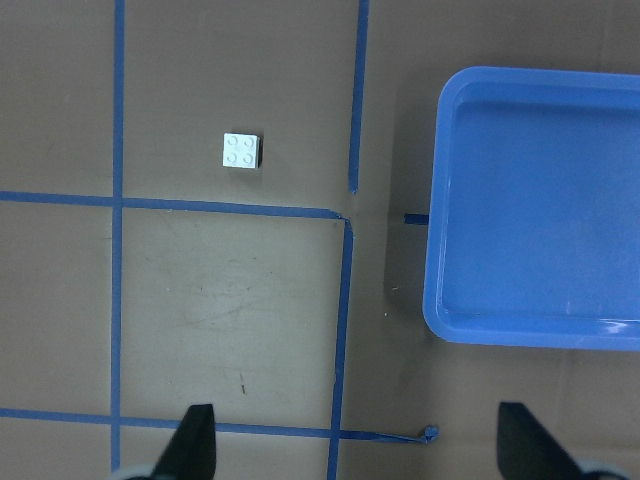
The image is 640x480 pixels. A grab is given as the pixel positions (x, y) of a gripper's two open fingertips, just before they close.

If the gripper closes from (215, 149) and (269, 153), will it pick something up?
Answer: Yes

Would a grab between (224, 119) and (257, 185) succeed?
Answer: Yes

